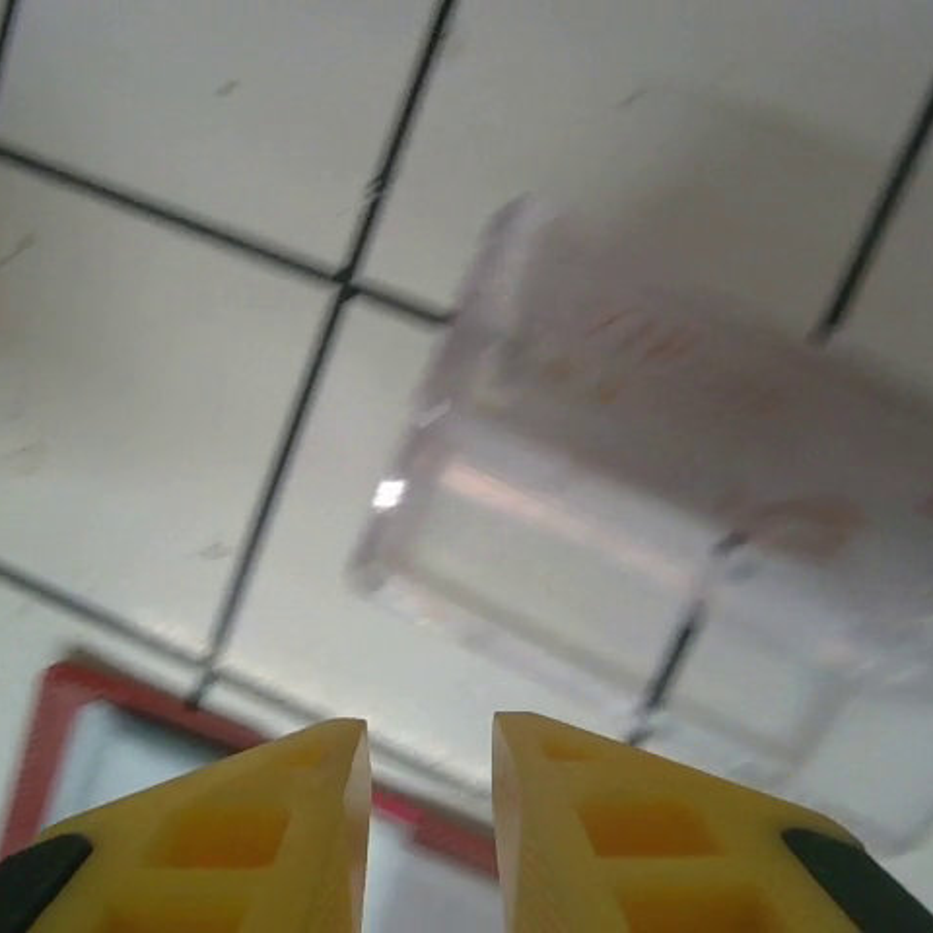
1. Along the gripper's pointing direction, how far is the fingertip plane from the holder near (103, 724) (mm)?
77
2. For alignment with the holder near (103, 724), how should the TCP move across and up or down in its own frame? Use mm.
left 81, then down 71
